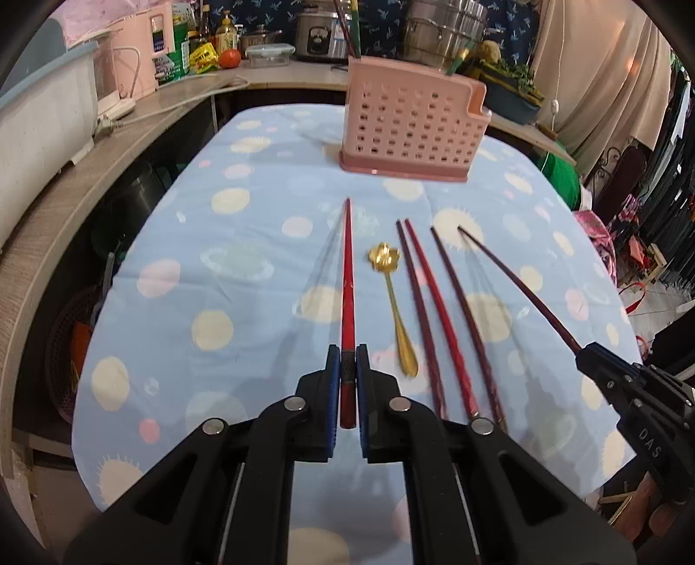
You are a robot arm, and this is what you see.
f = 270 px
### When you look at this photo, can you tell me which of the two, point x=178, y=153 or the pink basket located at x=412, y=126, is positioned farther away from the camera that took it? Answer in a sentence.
Looking at point x=178, y=153 and the pink basket located at x=412, y=126, the one further back is point x=178, y=153.

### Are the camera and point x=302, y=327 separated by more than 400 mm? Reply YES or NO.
NO.

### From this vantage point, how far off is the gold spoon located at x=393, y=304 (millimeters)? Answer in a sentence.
The gold spoon located at x=393, y=304 sits 215 mm from the camera.

